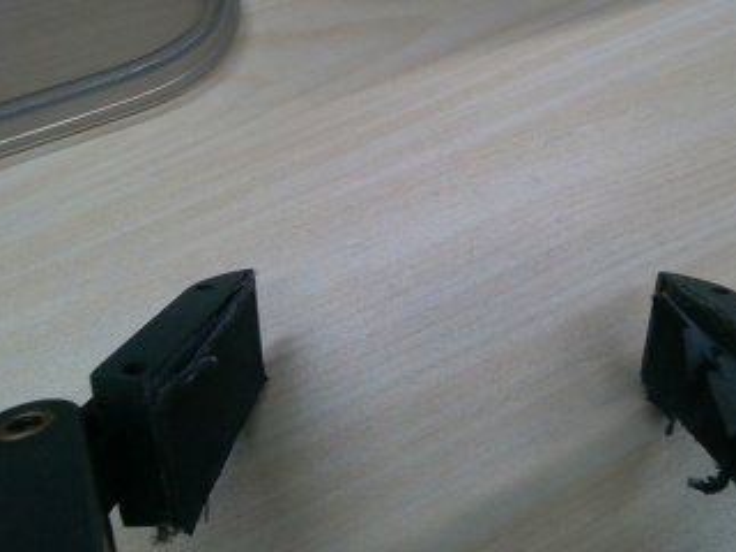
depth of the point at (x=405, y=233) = 11.9 centimeters
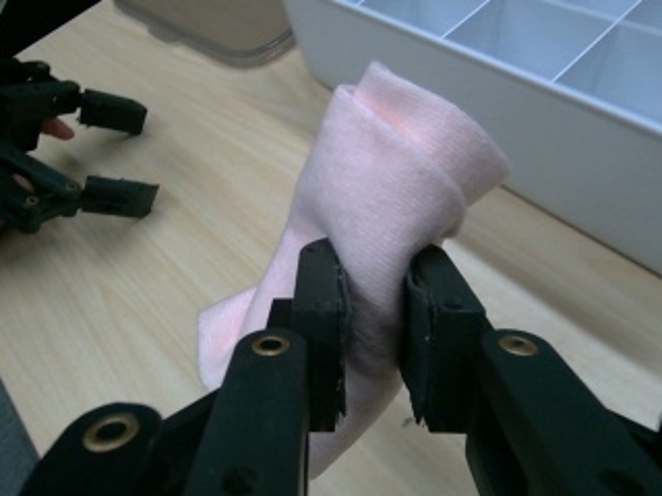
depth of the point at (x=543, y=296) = 20.6 centimeters
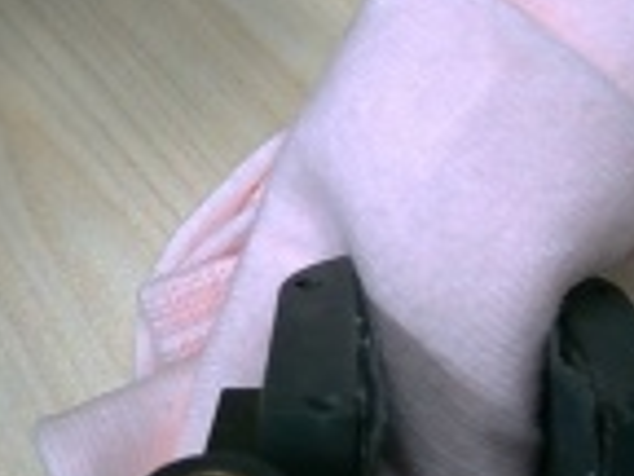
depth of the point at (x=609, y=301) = 8.5 centimeters
